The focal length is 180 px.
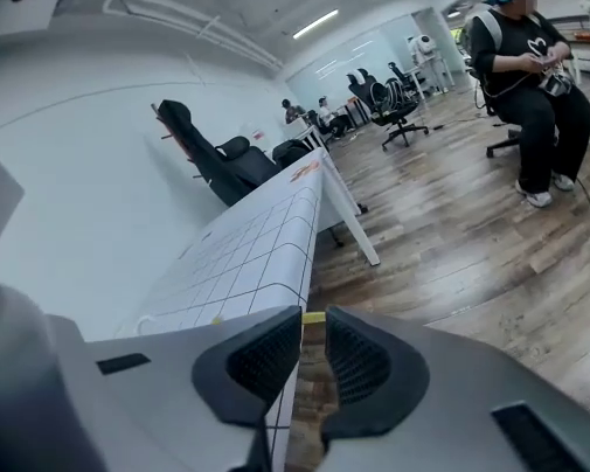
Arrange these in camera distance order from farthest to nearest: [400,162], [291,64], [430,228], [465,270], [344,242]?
1. [291,64]
2. [400,162]
3. [344,242]
4. [430,228]
5. [465,270]

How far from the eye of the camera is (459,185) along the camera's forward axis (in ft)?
2.875

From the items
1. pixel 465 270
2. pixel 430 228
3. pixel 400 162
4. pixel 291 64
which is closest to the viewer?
pixel 465 270

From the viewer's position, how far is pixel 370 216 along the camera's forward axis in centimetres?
129.5

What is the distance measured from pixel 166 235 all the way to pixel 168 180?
0.419 m

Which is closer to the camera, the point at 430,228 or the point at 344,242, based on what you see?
the point at 430,228

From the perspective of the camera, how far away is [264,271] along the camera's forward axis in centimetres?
23.7

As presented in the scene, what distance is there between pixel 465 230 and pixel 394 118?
167.0 centimetres

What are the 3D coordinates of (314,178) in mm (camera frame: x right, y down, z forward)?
(50, -151, 438)

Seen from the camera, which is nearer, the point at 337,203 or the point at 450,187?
the point at 337,203

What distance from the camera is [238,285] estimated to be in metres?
0.255

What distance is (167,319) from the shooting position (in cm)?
35.9

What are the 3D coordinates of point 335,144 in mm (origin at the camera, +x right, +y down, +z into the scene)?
(983, -2267, 3899)

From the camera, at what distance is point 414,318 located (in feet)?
2.108

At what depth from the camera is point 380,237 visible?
3.582 feet

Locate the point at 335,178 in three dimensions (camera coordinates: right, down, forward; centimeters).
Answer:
(17.9, -25.6, 73.3)

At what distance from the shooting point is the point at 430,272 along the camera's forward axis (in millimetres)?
716

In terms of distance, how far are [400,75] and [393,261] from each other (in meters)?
4.424

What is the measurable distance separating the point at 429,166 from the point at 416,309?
126.5 centimetres

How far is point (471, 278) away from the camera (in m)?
0.553

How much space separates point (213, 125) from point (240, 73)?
210.7cm

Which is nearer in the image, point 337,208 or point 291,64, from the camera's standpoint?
point 337,208

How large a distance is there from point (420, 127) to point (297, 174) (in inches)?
87.34
